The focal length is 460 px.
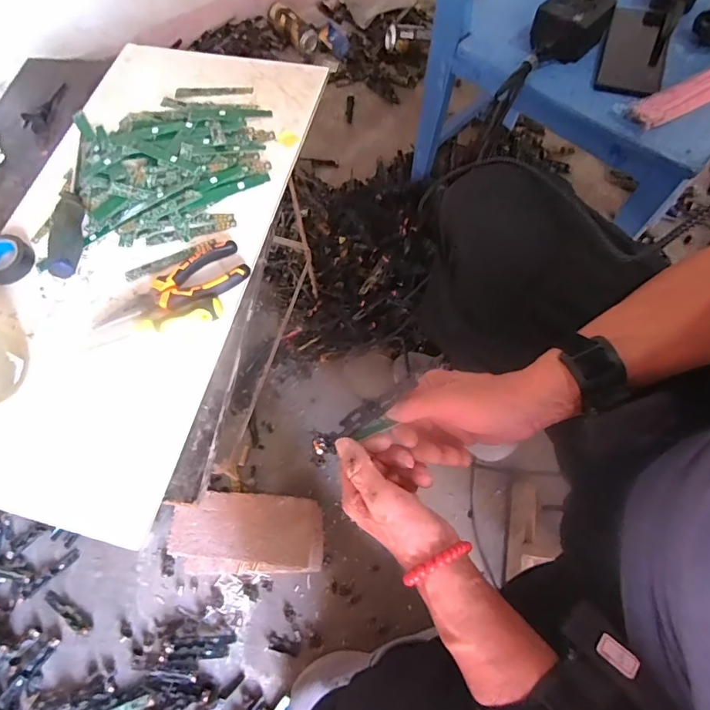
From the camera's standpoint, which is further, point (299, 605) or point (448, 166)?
point (448, 166)

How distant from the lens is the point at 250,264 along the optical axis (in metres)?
0.482

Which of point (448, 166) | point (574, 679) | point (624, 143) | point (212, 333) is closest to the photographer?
point (574, 679)

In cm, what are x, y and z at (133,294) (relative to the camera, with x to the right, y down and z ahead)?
(-22.6, -6.1, 46.3)

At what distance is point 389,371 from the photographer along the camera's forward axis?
0.877 metres

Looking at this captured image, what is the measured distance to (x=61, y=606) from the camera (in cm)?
74.4

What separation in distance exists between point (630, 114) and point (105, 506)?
0.682 metres

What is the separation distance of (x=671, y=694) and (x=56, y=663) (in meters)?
0.825

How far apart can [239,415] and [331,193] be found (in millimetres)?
535

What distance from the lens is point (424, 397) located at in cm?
35.9

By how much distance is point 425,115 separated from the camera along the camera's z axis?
0.767 m

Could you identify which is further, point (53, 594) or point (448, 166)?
point (448, 166)

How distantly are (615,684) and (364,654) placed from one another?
49.0 cm

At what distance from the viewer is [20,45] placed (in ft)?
3.402

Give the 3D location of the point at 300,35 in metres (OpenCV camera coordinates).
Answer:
(-0.140, -0.801, 1.146)

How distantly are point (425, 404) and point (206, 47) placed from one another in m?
1.233

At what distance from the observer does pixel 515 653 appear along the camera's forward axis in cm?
30.1

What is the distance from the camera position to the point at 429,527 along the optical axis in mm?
333

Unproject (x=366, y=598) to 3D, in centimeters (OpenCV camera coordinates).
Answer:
(1.7, 38.9, 73.9)

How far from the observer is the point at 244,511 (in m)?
0.712

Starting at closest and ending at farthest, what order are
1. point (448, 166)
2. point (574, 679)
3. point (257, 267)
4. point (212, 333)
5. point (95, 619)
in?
point (574, 679) < point (212, 333) < point (257, 267) < point (95, 619) < point (448, 166)

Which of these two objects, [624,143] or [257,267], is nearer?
[257,267]

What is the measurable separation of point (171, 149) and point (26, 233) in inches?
7.21
